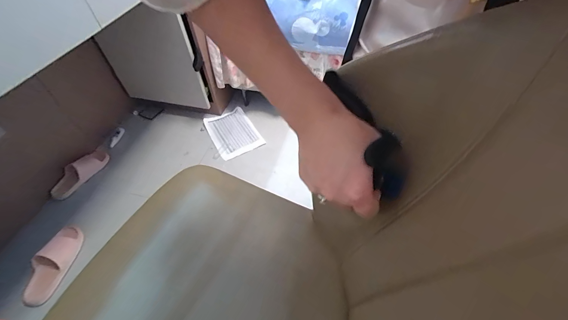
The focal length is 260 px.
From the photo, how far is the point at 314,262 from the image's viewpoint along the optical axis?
437 mm

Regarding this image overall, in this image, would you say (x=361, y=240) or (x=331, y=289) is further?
(x=331, y=289)

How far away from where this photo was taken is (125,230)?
1.649 feet

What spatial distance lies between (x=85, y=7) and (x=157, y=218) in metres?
0.566

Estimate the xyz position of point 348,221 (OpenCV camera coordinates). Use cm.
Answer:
(8.6, 8.1, 35.0)

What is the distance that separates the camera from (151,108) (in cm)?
135.8

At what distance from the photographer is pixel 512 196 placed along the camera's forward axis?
0.531ft

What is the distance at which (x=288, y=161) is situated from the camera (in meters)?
1.127

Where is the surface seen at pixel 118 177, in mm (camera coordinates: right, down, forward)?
(-756, 80, 1210)

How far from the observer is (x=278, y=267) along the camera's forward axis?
444mm

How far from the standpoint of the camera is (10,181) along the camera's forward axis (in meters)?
0.978

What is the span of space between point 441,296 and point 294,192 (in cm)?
83.5

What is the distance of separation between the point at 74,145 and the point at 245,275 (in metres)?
1.081

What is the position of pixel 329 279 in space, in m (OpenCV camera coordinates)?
(0.072, 0.188, 0.417)

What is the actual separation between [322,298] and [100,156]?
1239 mm

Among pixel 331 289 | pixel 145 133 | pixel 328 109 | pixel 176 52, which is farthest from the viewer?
pixel 145 133

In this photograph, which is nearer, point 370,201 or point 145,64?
point 370,201

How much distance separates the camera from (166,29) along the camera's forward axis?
0.966m

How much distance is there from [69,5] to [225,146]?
709 mm

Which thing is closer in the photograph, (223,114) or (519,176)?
(519,176)

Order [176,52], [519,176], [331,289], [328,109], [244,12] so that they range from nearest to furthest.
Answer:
[519,176], [244,12], [328,109], [331,289], [176,52]

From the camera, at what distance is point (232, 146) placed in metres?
1.219
